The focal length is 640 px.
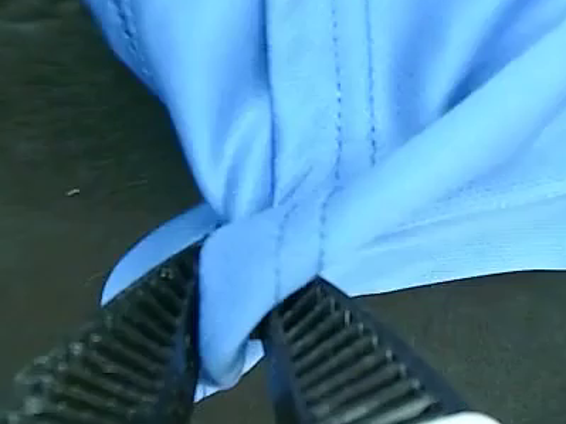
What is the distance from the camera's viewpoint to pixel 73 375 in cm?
9.3

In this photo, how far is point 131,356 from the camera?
9.9 centimetres

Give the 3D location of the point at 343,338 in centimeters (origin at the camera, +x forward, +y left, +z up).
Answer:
(10.3, -1.0, -2.0)

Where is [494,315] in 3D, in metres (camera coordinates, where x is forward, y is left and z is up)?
(0.239, -0.079, -0.038)

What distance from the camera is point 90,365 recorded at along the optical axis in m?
0.096

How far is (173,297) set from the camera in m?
0.114

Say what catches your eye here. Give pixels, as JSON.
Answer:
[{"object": "blue shirt", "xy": [448, 47]}]

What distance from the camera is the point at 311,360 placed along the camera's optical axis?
0.100 m

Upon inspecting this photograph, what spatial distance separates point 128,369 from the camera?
0.097 meters

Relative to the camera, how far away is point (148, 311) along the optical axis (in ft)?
0.358

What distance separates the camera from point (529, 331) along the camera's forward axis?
0.244 metres
